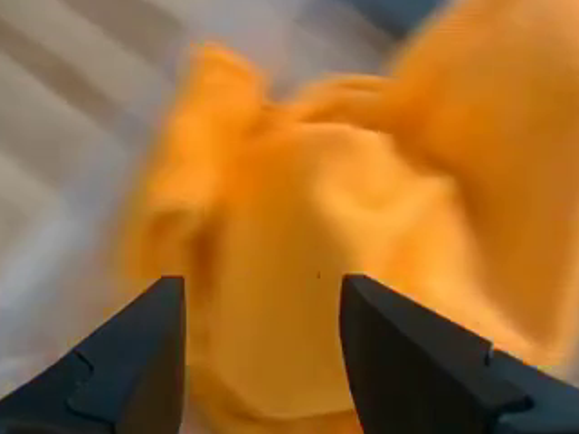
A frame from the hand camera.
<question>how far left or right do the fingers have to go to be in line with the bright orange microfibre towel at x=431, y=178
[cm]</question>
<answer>5.4 to the right</answer>
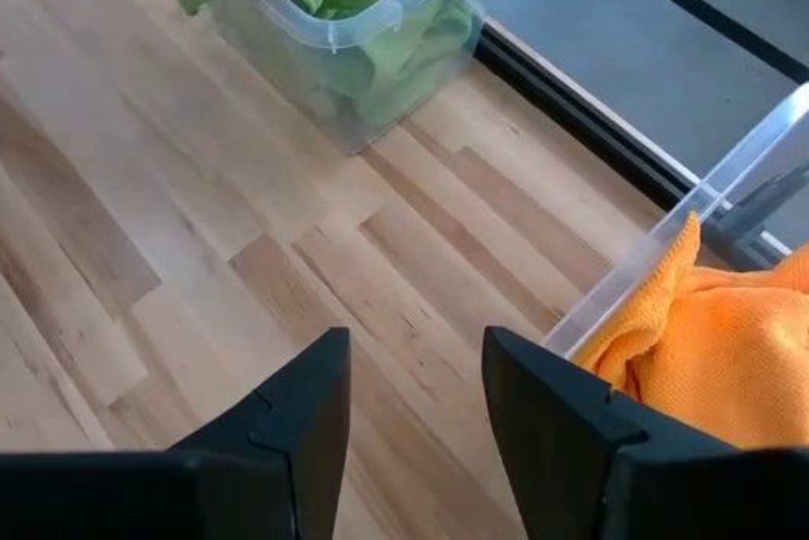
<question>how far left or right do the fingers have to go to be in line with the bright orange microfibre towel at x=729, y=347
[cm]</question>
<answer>13.6 to the right</answer>
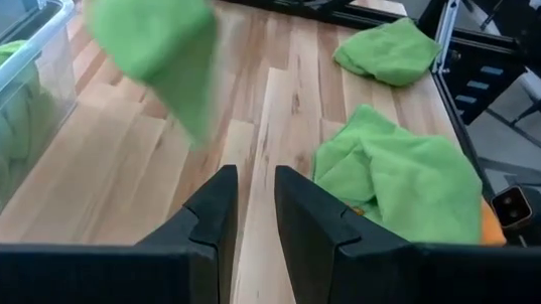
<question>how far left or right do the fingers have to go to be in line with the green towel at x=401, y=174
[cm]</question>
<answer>18.8 to the right</answer>
